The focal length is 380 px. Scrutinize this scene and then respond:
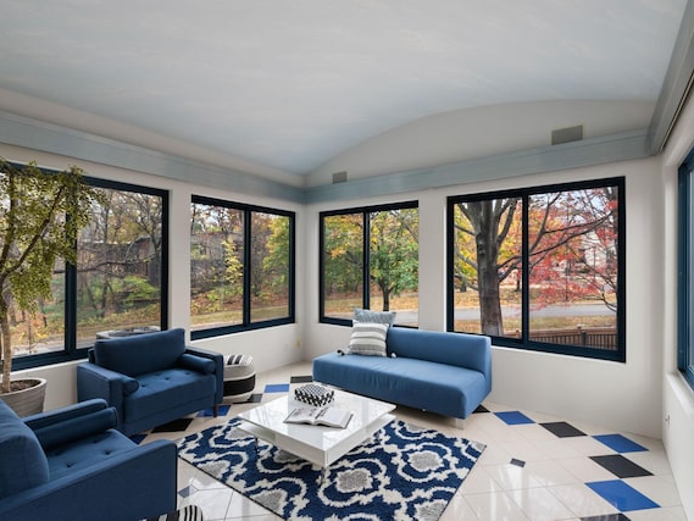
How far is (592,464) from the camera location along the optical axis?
2595 millimetres

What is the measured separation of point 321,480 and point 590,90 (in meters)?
3.70

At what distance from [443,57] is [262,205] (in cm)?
299

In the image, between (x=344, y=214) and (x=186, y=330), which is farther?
(x=344, y=214)

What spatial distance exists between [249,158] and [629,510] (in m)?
4.78

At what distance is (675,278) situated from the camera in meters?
2.76

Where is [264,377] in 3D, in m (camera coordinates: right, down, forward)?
(-1.02, 1.45, 4.71)

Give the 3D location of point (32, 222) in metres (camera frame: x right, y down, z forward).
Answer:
(-2.28, -0.27, 2.81)

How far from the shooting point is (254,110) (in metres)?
3.73

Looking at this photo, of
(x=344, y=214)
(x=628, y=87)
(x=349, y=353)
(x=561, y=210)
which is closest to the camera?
(x=628, y=87)

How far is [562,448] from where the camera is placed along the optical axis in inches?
112

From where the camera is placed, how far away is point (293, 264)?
5.54 meters

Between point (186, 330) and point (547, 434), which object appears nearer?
point (547, 434)

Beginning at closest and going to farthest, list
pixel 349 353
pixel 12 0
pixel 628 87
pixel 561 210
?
pixel 12 0 → pixel 628 87 → pixel 561 210 → pixel 349 353

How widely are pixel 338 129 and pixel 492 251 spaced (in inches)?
88.3

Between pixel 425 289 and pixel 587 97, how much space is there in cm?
243

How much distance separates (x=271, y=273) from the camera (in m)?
5.28

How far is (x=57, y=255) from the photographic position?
2928 mm

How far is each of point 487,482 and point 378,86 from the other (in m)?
3.28

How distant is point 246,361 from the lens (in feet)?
12.8

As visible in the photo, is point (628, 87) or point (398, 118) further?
point (398, 118)

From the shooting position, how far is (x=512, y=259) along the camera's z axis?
387 cm

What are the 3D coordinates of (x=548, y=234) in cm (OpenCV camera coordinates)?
(199, -25, 366)
